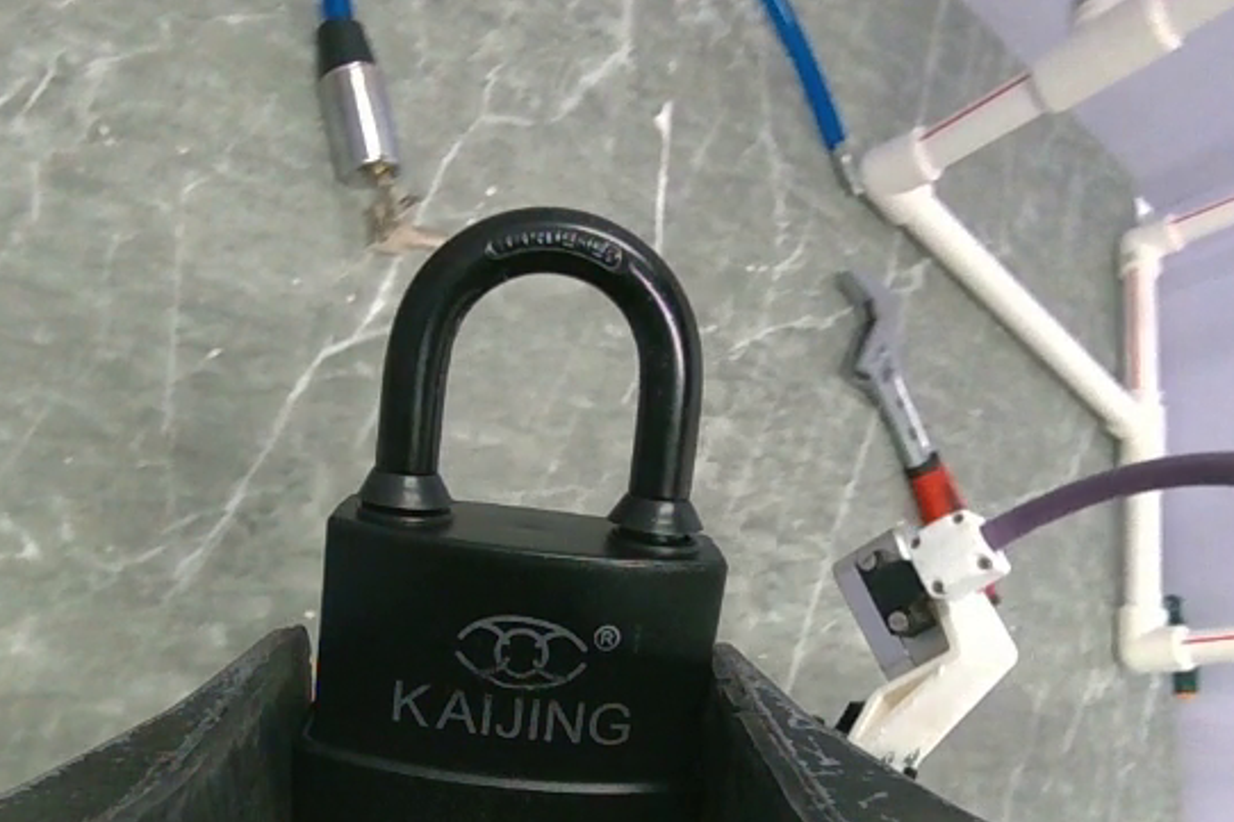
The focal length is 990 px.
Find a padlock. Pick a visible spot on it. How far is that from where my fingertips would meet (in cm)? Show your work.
Where the fingertips would meet: pixel (514, 657), depth ≈ 14.9 cm
Padlock: pixel (520, 620), depth ≈ 12.2 cm
Ahead = object depth − fingertip depth = 12.2 − 14.9 = -2.7 cm
Right of the fingertips ≈ 0.2 cm
Down from the fingertips ≈ -0.8 cm
Straight-line distance = √(ahead² + right² + down²) = √((-2.7)² + 0.2² + (-0.8)²) = 2.8 cm
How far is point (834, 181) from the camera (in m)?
0.61
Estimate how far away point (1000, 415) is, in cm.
69.4
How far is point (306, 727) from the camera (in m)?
0.13
